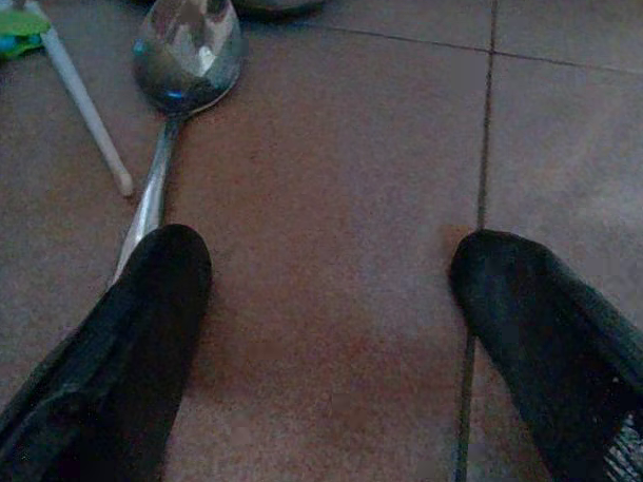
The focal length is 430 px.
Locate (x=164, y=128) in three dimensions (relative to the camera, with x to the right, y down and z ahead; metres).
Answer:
(-0.051, -0.037, 0.138)

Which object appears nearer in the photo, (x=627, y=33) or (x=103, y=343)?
(x=103, y=343)

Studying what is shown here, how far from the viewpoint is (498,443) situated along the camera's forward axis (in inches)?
3.37

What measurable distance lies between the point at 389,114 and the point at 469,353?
88 millimetres

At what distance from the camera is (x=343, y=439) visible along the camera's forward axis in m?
0.09

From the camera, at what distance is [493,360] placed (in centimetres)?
9.2

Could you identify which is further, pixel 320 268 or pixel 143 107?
pixel 143 107

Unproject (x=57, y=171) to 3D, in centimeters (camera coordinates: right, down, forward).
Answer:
(-8.0, -2.1, 12.8)

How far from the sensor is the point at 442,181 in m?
0.13

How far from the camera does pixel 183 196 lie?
0.405ft

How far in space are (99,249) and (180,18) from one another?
88mm

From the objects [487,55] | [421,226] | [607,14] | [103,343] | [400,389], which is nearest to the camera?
[103,343]

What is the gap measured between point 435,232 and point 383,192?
20mm

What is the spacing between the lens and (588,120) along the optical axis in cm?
15.1

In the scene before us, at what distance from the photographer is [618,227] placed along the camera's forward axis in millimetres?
119

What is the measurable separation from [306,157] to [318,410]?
7.7cm

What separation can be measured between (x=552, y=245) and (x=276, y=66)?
11.8 centimetres

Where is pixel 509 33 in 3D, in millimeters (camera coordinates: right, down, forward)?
(84, -93, 188)

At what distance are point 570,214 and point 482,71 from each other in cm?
7.6

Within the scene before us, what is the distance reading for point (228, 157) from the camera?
13.4 centimetres

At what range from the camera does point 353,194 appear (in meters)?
0.12

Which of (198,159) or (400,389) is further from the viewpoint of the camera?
(198,159)

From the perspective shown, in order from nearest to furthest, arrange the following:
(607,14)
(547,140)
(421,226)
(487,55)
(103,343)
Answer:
(103,343) < (421,226) < (547,140) < (487,55) < (607,14)
